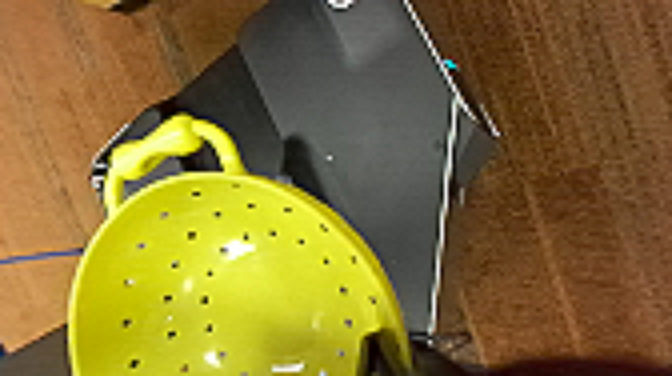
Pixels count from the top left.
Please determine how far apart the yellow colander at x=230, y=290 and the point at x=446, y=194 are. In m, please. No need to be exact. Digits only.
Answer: 0.33
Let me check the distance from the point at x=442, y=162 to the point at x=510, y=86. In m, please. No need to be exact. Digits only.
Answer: 0.34
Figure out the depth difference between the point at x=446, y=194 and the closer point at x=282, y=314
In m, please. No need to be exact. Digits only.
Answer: 0.27
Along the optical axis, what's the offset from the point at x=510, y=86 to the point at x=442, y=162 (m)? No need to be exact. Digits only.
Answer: -0.23
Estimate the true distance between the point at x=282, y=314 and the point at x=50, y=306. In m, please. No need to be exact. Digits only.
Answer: 1.54
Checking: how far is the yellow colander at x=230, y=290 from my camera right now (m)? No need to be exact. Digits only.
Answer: 0.16
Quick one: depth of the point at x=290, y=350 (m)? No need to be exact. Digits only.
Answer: 0.16
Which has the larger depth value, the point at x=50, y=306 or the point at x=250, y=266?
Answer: point at x=50, y=306
